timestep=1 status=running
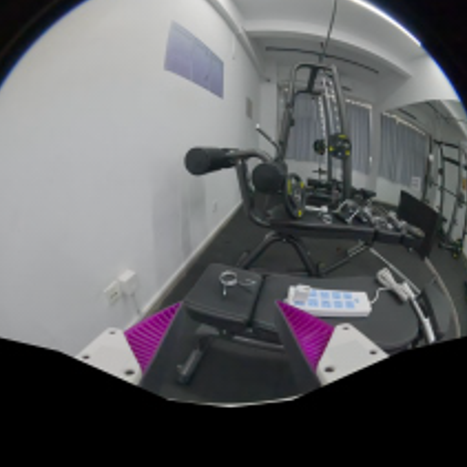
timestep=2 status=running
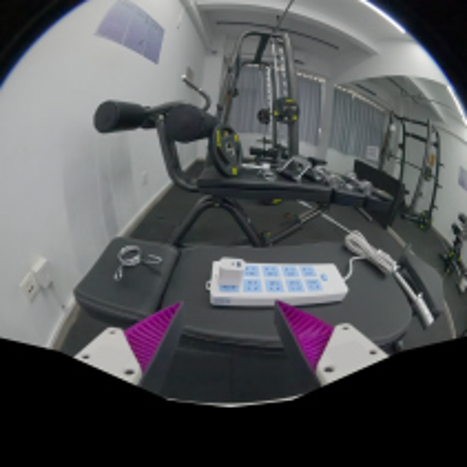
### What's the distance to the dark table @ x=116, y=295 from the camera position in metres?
Looks like 0.340m.

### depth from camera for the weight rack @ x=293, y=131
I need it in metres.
Somewhere near 1.949m.

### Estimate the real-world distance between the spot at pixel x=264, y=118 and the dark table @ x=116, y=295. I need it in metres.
My estimate is 3.456m.

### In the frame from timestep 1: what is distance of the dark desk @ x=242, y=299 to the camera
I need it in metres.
Approximately 0.613m.

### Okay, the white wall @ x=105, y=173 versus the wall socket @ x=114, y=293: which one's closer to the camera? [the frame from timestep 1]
The white wall, it seems.

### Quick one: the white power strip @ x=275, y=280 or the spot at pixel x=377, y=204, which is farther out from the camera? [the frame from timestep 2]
The spot at pixel x=377, y=204.

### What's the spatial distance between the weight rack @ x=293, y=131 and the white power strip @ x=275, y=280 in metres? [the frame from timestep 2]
Roughly 2.107m.

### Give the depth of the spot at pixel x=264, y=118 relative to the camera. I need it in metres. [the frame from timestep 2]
That's 2.932m.

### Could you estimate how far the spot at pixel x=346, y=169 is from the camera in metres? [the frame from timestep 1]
2.019m or so.

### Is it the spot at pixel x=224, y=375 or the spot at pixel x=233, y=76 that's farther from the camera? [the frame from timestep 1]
My answer is the spot at pixel x=233, y=76.

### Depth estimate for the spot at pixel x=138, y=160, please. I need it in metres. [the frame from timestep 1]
The camera is 0.815m from the spot at pixel x=138, y=160.

